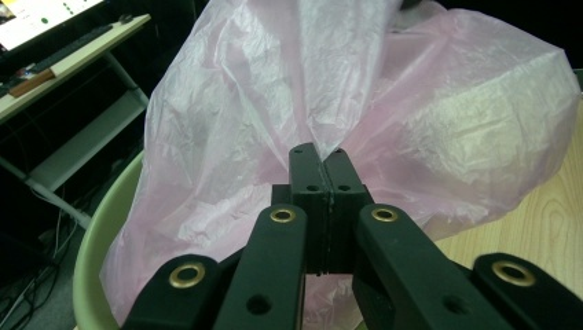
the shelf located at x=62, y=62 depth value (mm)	1333
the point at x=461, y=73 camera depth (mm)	124
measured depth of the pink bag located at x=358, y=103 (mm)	115
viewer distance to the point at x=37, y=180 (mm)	1488
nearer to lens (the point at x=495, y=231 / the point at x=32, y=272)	point at x=495, y=231
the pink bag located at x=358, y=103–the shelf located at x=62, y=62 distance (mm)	1672
